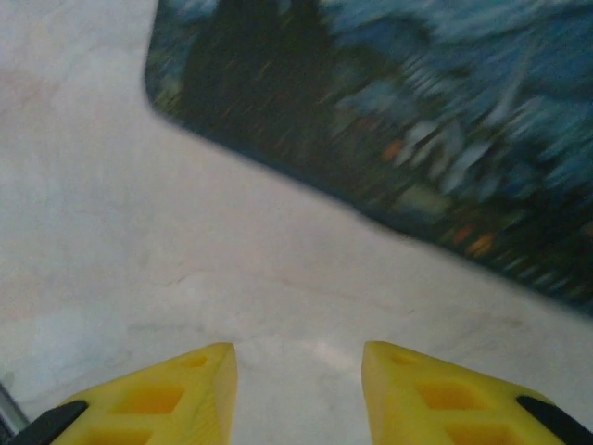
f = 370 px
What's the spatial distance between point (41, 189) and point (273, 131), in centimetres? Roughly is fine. 31
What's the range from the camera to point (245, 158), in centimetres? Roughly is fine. 9
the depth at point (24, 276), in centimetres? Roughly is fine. 34
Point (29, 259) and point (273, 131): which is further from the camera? point (29, 259)
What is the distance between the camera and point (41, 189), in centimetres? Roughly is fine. 31
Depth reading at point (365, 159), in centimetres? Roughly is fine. 7
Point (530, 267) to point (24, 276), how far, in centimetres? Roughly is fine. 41
